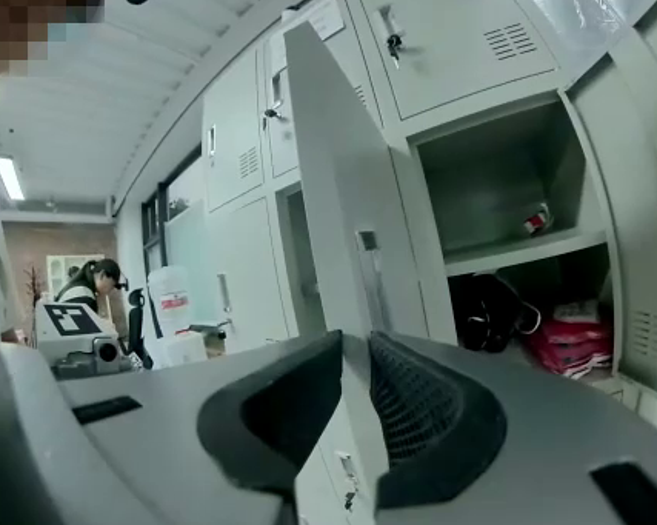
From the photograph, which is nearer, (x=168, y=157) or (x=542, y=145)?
(x=542, y=145)

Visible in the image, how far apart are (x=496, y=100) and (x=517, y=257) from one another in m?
0.237

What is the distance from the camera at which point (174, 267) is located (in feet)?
6.092

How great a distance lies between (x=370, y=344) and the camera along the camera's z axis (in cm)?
11.7

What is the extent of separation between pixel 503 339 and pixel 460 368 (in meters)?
0.494

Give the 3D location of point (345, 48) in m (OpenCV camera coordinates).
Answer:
(0.022, -0.427, 0.347)

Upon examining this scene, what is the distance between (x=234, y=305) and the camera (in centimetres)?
62.5

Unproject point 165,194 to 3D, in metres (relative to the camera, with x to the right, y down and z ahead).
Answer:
(-2.548, -0.947, 3.163)

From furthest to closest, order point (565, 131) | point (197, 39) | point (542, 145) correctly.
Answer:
point (197, 39)
point (542, 145)
point (565, 131)

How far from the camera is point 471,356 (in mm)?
82

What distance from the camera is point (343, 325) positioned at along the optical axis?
120mm

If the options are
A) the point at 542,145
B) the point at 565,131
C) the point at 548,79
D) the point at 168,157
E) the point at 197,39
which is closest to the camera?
the point at 548,79

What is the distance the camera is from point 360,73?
33.8cm

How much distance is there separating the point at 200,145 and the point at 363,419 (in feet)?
10.086

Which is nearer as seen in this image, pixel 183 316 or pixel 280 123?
pixel 280 123

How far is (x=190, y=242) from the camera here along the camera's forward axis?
104.84 inches

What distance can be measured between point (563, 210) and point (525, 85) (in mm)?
347

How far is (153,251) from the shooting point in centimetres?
353.5

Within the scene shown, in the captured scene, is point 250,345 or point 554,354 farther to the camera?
point 250,345

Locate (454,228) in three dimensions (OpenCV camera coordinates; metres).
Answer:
(0.377, -0.094, 0.626)

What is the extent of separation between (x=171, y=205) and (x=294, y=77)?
12.291 ft

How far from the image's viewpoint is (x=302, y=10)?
1.298ft

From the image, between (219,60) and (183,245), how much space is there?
217.5cm
